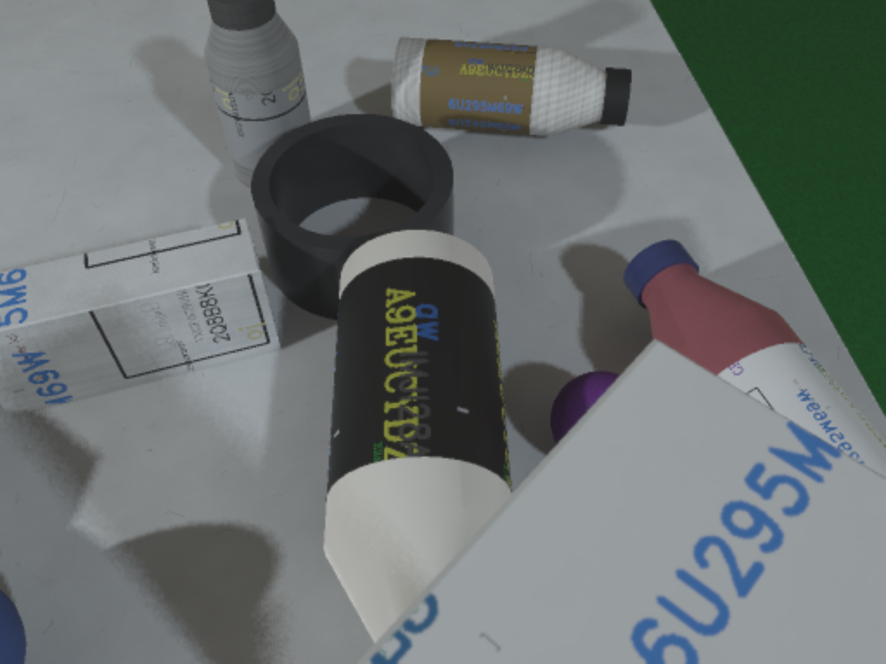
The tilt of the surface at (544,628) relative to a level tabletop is 0°.
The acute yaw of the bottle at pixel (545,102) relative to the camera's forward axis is 81°.
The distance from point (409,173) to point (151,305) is 147 millimeters.
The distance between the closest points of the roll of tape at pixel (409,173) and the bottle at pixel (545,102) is 38 millimeters.
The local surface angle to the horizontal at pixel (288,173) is 90°.
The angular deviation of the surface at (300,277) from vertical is 0°.
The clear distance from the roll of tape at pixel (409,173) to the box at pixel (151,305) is 7 millimeters.
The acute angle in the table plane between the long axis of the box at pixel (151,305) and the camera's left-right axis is 18°.
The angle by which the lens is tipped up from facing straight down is 38°.
